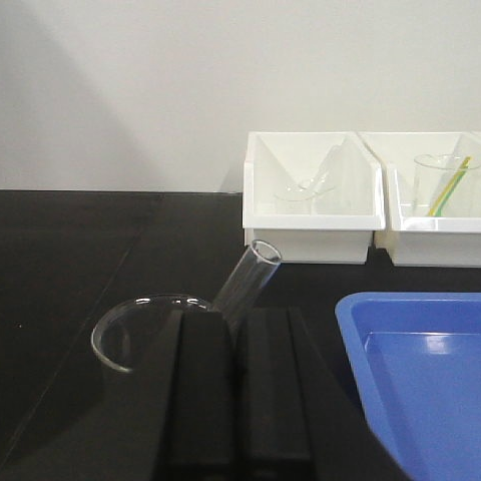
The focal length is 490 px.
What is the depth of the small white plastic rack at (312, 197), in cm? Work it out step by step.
Actual size: about 15.2 cm
Endpoints: (244, 197), (383, 197)
Size in pixels = 383 - 244 = 139 px
Depth = focal length * actual size / size in pixels = 490 * 15.2 / 139 = 53.6 cm
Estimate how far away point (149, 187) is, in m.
0.83
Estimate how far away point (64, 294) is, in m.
0.52
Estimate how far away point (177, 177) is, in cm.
82.5
